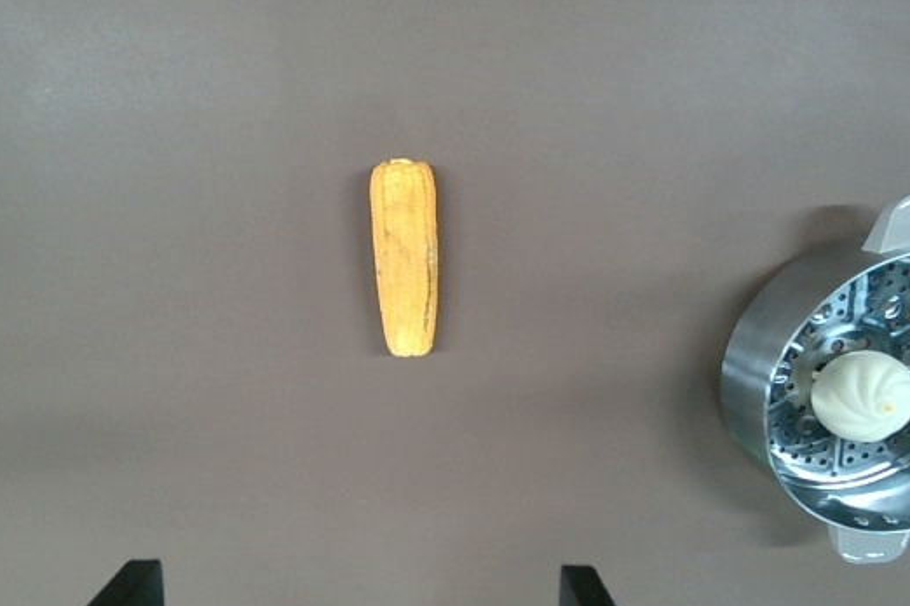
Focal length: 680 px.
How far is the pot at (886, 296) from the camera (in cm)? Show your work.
Physical size: about 27.0 cm
Edges: (843, 244), (843, 558)
Apparent size = 558 - 244 = 314 px
Depth = focal length * physical size / apparent size = 680 * 27.0 / 314 = 58.5 cm
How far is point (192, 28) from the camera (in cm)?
50.7
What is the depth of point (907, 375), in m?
0.563
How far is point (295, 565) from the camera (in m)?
0.637
